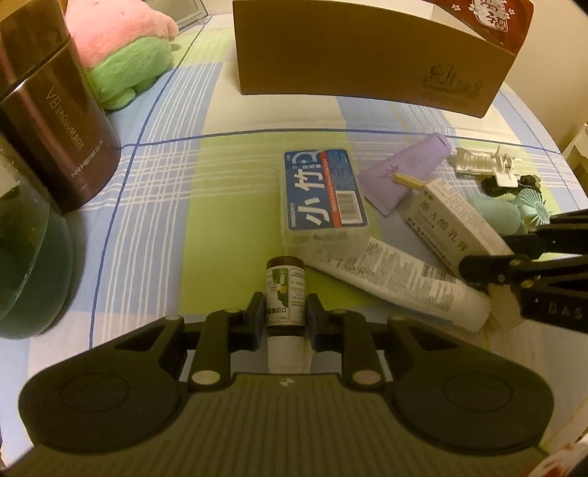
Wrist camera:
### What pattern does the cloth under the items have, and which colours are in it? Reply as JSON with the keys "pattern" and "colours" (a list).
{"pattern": "striped", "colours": ["blue", "green", "white"]}

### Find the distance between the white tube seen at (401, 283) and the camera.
About 16.7 cm.

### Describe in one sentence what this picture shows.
A black gripper is around a small dark-capped bottle on a tabletop, with a white tube, small boxes, a cardboard box, a pink and green plush item and other objects around it, and another black robotic gripper at the right.

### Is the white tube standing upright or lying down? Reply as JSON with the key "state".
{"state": "lying down"}

